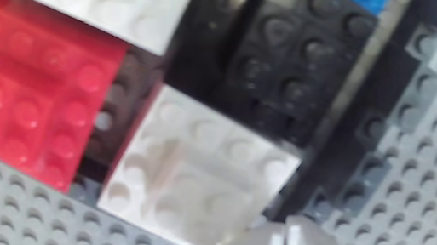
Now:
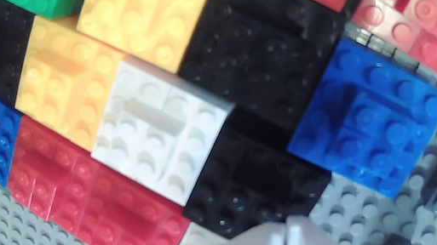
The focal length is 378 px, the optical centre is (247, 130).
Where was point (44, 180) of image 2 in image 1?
out of view
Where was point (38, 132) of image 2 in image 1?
out of view
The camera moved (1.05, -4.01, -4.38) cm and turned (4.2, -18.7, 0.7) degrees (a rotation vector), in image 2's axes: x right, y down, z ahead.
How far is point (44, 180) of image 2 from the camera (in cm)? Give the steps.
Match in image 1: out of view, so can't triangulate
Depth by eye ≈ 11.3 cm
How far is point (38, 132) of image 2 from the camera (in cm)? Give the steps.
Match in image 1: out of view, so can't triangulate
Depth by eye ≈ 11.5 cm
